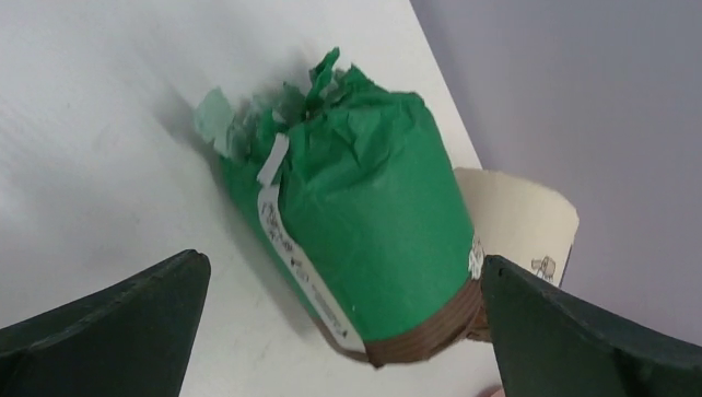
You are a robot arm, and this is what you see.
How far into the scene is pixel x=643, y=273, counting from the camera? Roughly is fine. Roughly 45 centimetres.
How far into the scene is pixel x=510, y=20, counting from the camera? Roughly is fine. Roughly 34 centimetres.
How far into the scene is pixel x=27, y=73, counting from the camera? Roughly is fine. Roughly 20 centimetres.
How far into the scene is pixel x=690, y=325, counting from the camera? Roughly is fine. Roughly 46 centimetres.
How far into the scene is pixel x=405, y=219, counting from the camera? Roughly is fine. Roughly 22 centimetres.
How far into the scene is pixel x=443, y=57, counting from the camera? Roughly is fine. Roughly 40 centimetres.
